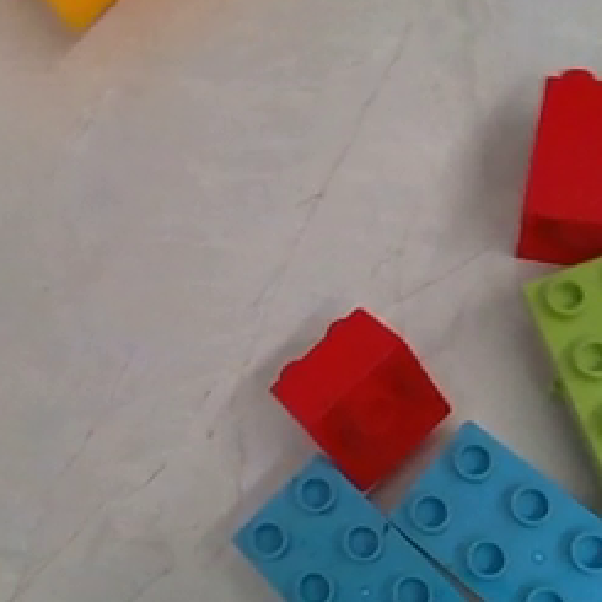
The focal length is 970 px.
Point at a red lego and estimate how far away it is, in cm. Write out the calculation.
Pixel: (362, 394)
Opposite edges: (316, 344), (412, 450)
Span in the image = √((412 − 316)² + (450 − 344)²) = 143 px
Real span ≈ 3.7 cm
Depth = focal length × real span / span in the image = 970 × 3.7 / 143 = 25.1 cm
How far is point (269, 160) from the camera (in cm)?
29.0
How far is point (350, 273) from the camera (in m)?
0.273
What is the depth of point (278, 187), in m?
0.287
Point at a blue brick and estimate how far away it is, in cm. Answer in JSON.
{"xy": [357, 583], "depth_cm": 22.9}
